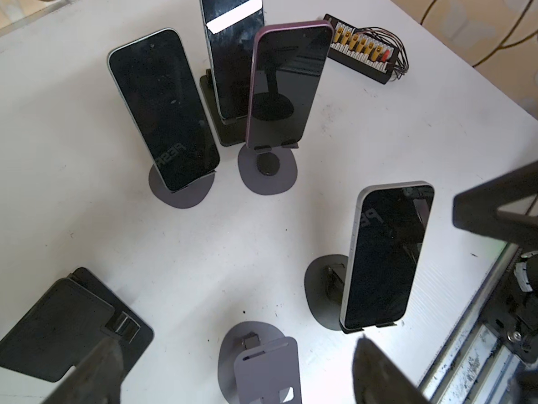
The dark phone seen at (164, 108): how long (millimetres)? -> 144 millimetres
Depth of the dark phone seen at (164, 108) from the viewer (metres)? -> 0.302 metres
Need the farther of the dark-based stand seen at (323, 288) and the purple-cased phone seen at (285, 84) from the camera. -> the dark-based stand
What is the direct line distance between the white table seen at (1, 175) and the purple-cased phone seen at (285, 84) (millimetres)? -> 363 millimetres
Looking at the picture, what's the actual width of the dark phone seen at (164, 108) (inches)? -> 2.7 inches
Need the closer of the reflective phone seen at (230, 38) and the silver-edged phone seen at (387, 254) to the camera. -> the silver-edged phone
